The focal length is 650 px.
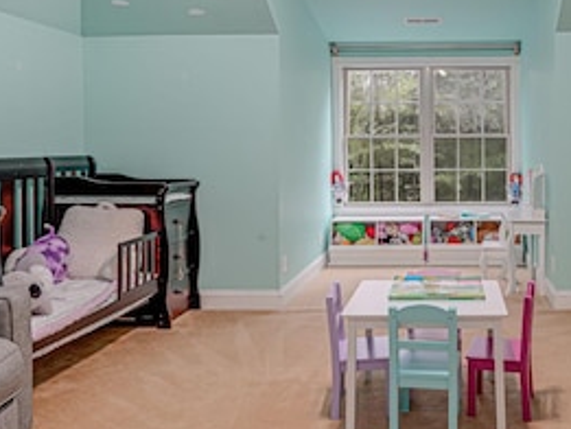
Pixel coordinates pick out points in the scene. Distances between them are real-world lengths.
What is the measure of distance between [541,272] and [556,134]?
1.14m

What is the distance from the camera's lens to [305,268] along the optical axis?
5636 mm

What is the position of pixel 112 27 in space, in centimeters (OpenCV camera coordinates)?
(-114, -131, 480)

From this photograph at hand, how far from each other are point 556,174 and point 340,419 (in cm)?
243

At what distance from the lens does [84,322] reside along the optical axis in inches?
147

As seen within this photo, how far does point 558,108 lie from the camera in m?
4.19

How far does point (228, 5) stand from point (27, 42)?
1207mm

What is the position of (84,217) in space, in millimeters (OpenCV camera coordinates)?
(-1150, -1, 4355)

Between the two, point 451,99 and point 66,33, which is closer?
point 66,33

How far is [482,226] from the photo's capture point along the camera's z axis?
6146mm

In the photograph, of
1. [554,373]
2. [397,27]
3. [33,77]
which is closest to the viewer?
[554,373]

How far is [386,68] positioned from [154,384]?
4.00 meters

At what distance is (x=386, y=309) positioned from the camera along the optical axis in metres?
2.76

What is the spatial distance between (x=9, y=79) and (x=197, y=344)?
1.90 metres

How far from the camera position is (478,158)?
6.34m

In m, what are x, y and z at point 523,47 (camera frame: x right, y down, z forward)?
(2.26, -1.59, 5.75)

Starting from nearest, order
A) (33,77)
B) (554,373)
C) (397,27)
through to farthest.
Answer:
(554,373)
(33,77)
(397,27)

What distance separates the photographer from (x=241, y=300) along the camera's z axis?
4870mm

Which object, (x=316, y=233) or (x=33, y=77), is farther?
(x=316, y=233)

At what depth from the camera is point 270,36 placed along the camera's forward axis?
4633mm

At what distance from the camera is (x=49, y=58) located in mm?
4588

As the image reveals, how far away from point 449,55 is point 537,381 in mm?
3915

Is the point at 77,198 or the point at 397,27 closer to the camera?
the point at 77,198
